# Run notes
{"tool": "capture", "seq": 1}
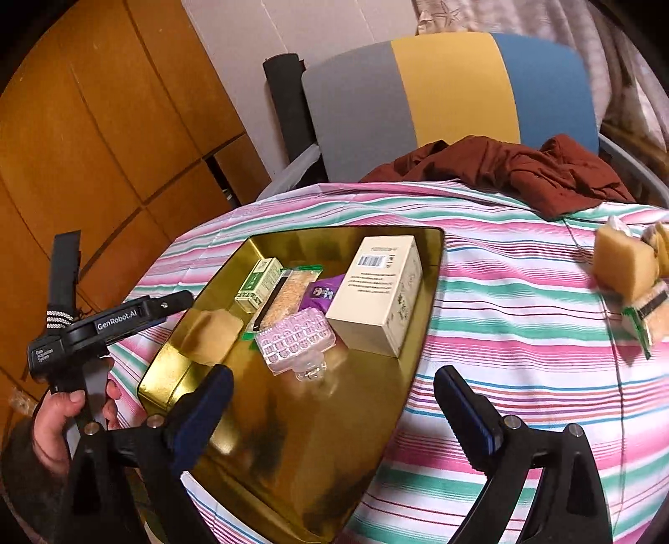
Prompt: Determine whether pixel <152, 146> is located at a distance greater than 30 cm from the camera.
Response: yes

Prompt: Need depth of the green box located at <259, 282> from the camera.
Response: 30.1 cm

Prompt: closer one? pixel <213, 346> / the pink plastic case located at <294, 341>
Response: the pink plastic case located at <294, 341>

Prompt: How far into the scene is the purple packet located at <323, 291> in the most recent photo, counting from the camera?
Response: 24.6 cm

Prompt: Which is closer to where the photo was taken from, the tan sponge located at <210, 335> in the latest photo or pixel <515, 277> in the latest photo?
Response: pixel <515, 277> in the latest photo

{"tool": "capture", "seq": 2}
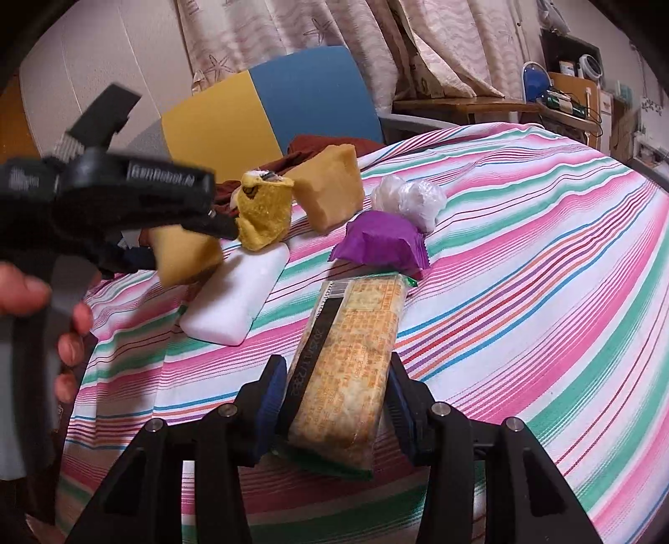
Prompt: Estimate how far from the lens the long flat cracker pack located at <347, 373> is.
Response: 10.1 cm

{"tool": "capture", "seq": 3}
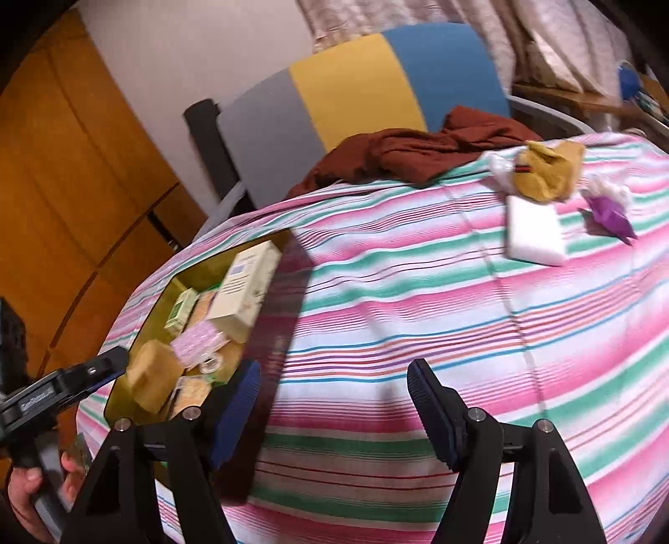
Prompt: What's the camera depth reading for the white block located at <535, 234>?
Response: 17.3 cm

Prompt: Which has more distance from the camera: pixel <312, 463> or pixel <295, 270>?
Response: pixel <295, 270>

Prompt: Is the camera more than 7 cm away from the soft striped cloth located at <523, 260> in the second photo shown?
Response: yes

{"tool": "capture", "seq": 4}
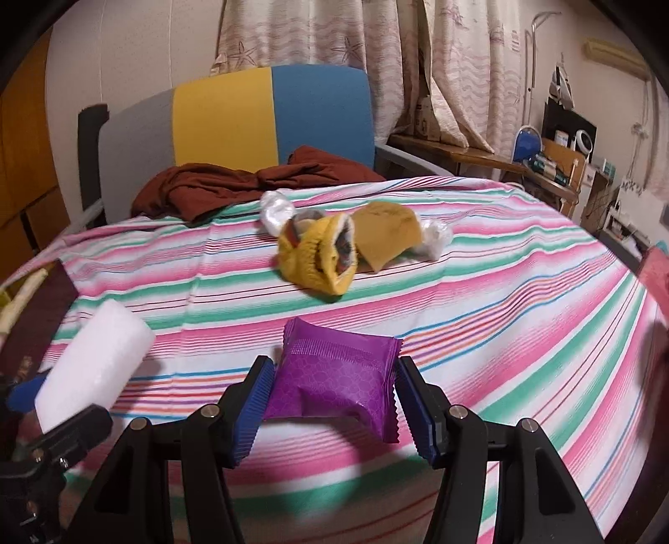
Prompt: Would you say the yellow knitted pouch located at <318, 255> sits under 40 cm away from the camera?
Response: yes

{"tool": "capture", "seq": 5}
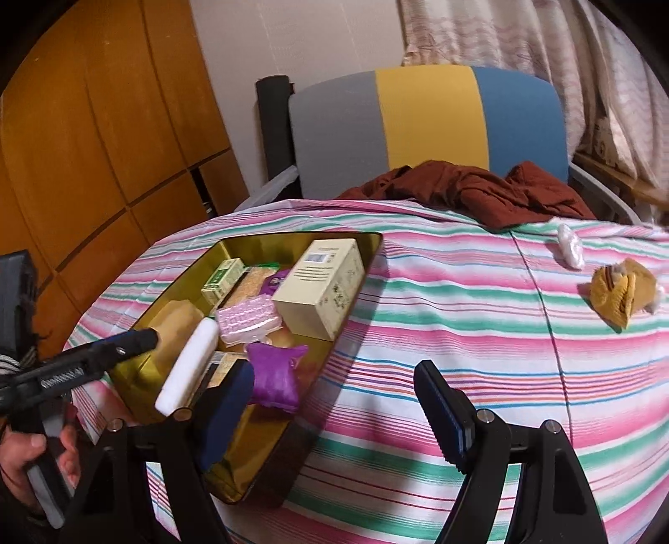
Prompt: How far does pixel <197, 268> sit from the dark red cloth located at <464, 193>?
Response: 42.3 cm

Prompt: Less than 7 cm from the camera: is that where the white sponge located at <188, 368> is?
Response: no

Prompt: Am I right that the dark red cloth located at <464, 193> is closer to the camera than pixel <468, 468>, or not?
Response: no

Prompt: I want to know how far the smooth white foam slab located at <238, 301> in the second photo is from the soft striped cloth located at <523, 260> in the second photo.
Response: 19.4 cm

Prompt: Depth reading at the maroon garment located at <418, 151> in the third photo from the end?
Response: 32.2 cm

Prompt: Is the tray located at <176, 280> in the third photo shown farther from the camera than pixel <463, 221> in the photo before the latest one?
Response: yes

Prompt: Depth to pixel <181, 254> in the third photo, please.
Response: 61.7 cm

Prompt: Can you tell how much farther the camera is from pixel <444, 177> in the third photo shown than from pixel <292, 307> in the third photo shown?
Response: 6.8 cm

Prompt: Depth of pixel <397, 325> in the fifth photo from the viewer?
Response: 23.4 cm

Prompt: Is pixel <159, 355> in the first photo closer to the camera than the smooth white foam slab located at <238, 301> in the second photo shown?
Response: no

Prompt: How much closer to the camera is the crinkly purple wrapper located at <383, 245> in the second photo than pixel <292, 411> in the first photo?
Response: 4.8 cm

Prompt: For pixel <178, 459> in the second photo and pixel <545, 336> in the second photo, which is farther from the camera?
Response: pixel <545, 336> in the second photo

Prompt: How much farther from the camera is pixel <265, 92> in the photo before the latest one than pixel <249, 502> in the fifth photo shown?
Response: 57.2 cm

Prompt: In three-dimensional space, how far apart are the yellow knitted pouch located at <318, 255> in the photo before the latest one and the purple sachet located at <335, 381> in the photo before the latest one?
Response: 10.7 cm

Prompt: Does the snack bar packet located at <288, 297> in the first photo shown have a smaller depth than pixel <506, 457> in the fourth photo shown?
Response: no

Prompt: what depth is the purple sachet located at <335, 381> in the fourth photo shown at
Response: 9.9 cm

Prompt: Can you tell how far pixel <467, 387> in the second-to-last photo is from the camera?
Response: 13.2 cm

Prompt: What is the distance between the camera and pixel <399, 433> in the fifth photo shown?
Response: 15.9 cm

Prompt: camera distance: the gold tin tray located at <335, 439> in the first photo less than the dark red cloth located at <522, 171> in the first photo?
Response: yes

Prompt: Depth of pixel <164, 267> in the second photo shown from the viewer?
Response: 15.8 cm

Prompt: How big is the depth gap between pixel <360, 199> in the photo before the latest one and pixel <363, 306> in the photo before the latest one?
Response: 16.6 cm

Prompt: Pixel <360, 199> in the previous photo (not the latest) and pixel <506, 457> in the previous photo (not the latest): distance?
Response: 35.6 cm

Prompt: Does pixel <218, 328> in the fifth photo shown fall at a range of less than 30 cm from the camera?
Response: yes

